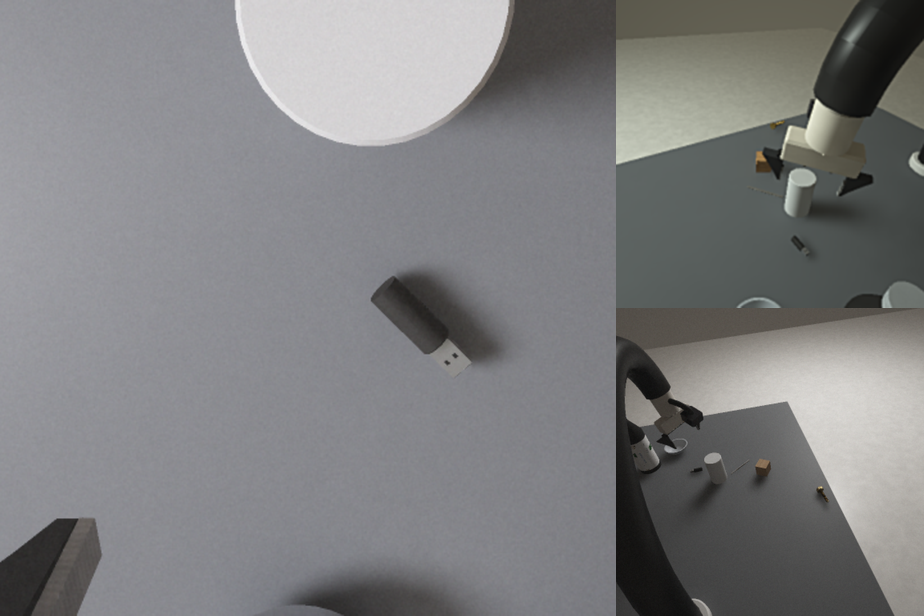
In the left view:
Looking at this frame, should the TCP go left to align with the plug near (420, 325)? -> no
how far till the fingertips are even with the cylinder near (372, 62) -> 5.6 cm
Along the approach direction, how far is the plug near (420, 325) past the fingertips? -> 11.6 cm
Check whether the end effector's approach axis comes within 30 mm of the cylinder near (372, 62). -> no
